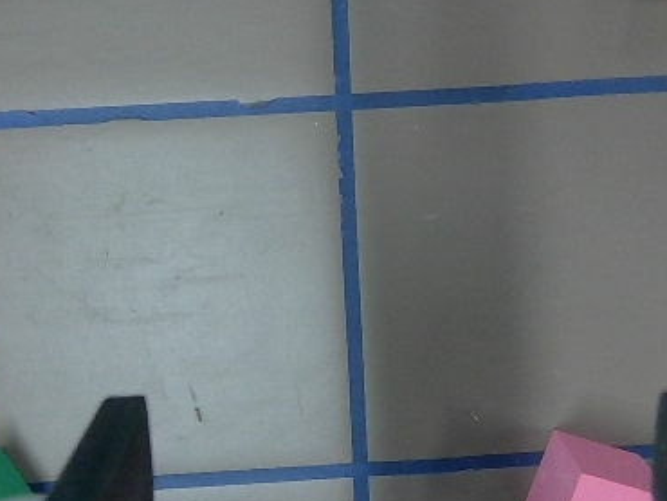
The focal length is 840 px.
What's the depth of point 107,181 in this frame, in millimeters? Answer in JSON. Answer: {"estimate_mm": 513}
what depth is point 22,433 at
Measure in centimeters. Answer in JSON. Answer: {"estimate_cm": 54.5}
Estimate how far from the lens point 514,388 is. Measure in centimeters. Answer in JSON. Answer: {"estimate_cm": 54.5}
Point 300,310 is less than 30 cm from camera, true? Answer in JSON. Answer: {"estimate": false}
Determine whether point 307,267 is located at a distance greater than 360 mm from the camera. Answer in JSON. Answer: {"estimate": true}
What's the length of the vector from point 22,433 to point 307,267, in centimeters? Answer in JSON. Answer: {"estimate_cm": 21.1}
